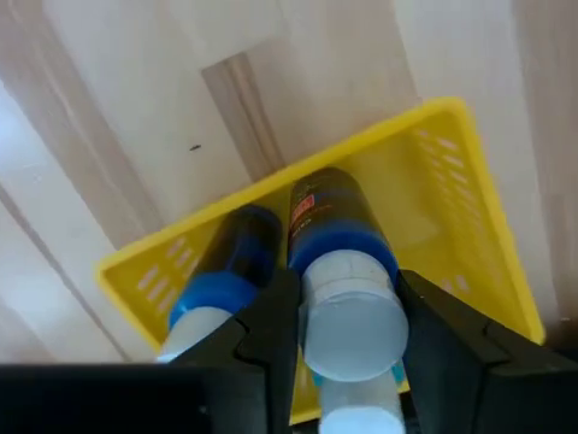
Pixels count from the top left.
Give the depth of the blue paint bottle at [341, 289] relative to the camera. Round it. 0.09 m
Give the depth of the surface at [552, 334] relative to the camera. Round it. 0.22 m
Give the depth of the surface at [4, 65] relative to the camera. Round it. 0.19 m
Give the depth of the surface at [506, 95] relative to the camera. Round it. 0.17 m
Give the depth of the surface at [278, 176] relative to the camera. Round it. 0.14 m
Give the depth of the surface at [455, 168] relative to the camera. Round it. 0.14 m
